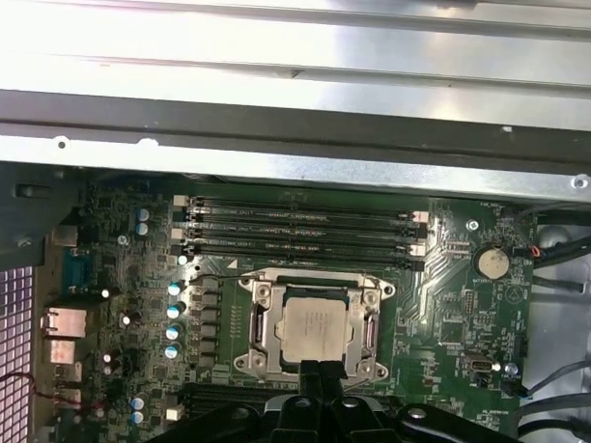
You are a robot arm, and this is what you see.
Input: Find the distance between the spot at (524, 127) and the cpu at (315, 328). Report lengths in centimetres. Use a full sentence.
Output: The estimated distance from the cpu at (315, 328) to the spot at (524, 127) is 18.0 centimetres.
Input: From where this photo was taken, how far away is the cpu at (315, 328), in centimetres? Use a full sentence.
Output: The range from the camera to the cpu at (315, 328) is 24.7 centimetres.
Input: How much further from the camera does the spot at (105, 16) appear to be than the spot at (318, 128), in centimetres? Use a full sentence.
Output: The spot at (105, 16) sits deeper in the scene than the spot at (318, 128), by 17.1 centimetres.
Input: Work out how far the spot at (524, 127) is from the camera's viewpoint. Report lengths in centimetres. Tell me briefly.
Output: The scene depth at the spot at (524, 127) is 10.1 centimetres.
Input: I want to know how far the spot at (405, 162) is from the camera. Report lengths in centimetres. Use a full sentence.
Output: The distance between the camera and the spot at (405, 162) comes out to 10.3 centimetres.
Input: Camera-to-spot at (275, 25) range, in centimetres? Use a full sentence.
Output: In this image, the depth of the spot at (275, 25) is roughly 27.7 centimetres.
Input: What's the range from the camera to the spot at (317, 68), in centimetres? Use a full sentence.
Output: Looking through the camera, the spot at (317, 68) is about 28.0 centimetres away.
